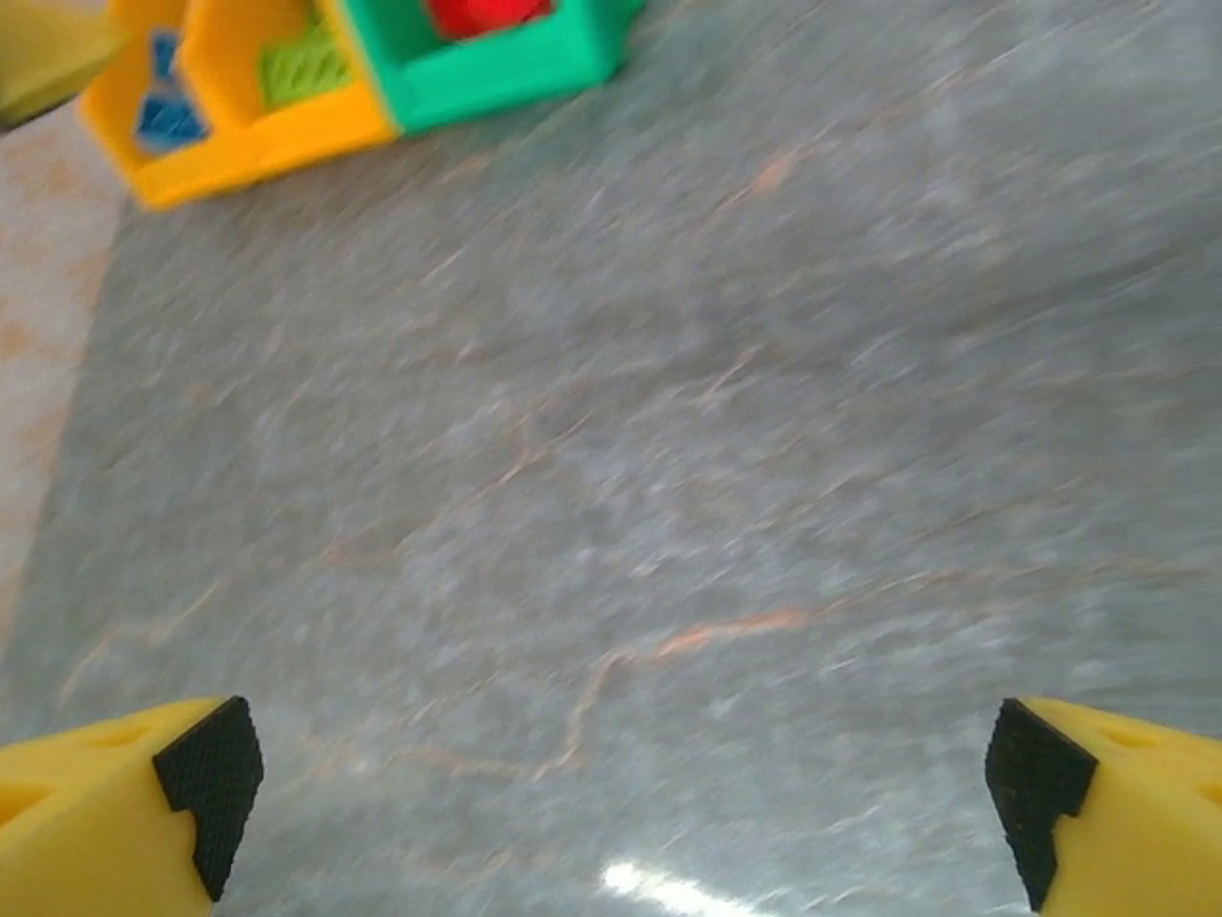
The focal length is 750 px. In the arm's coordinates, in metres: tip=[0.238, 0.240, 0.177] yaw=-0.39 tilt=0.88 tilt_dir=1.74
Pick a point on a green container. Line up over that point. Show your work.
Green container: pixel (434, 81)
Going straight down, the gripper lands at: (908, 684)
Error right in the image ≈ -0.173 m
Error up in the image ≈ 0.262 m
Image right, in the arm's axes = (cos(yaw), sin(yaw)) = (cos(-0.39), sin(-0.39)) = (0.925, -0.380)
Image up, in the arm's axes = (-sin(yaw), cos(yaw)) = (0.380, 0.925)
Move = error right × image right + error up × image up = -0.173 × (0.925, -0.380) + 0.262 × (0.380, 0.925) = (-0.060, 0.308) m
Target = tip + move = (0.238, 0.240) + (-0.060, 0.308) = (0.178, 0.548) m
Length of the move = √((-0.060)² + 0.308²) = 0.314 m
Lined up before the move (within 0.02 m)? 0.314 ≥ 0.02, so no
